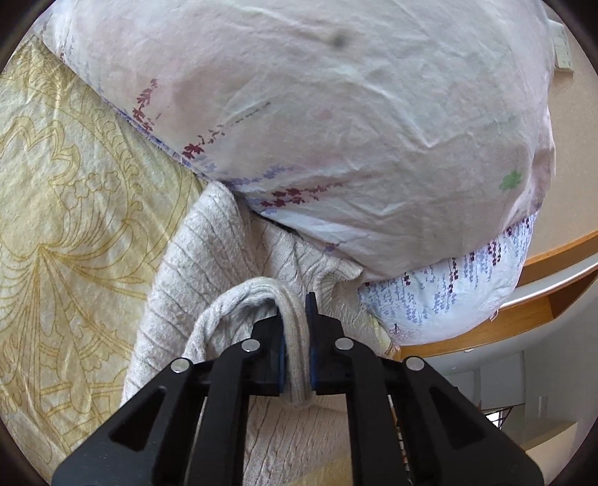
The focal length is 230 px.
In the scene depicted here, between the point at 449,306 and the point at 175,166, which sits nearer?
the point at 175,166

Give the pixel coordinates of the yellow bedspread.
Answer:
(67,224)

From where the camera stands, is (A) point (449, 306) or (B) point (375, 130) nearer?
(B) point (375, 130)

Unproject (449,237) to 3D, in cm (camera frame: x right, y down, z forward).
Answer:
(13.6, -0.6, 17.2)

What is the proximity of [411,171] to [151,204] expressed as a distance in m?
0.15

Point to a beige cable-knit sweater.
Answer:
(209, 258)

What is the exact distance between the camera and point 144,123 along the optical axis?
0.313 feet

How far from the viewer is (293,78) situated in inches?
2.78

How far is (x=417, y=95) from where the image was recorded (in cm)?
6.9

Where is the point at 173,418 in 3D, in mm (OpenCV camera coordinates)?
(-34, 48, 42)

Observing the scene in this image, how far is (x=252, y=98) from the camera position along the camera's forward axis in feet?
0.26

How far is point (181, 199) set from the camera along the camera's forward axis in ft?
0.45

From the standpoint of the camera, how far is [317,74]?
0.07 meters

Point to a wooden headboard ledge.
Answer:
[553,262]

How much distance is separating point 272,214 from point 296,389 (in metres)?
0.12

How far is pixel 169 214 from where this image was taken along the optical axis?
12.9cm

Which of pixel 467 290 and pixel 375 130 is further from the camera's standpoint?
pixel 467 290

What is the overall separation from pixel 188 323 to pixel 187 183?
9.5 centimetres

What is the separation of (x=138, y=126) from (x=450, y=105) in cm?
17.2

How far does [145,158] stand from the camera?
11.7 cm
